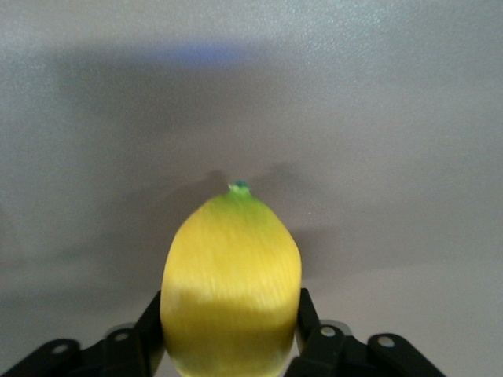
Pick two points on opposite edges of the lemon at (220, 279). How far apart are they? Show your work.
True size ≈ 5.9 cm
Edge pixels: (163, 279), (300, 279)
Apparent size = 300 - 163 = 137 px
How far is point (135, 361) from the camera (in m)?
0.091
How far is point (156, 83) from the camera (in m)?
0.139
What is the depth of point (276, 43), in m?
0.133
